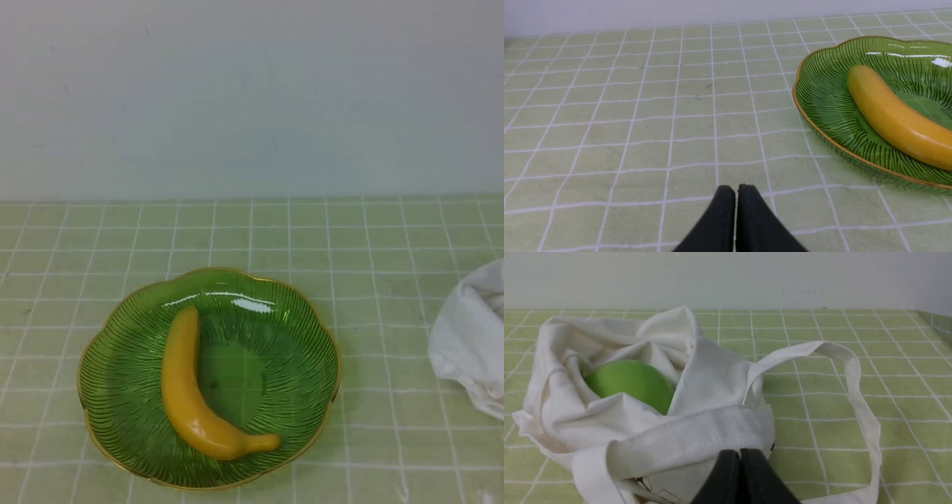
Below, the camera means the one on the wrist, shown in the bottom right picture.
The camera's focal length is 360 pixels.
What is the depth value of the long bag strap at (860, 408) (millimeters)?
around 287 mm
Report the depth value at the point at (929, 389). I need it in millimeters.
around 426 mm
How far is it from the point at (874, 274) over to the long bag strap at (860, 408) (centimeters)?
around 35.7 cm
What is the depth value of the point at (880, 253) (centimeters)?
around 54.6 cm
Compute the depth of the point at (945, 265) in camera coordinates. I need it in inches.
around 22.2 in
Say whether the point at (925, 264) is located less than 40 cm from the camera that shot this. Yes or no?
no
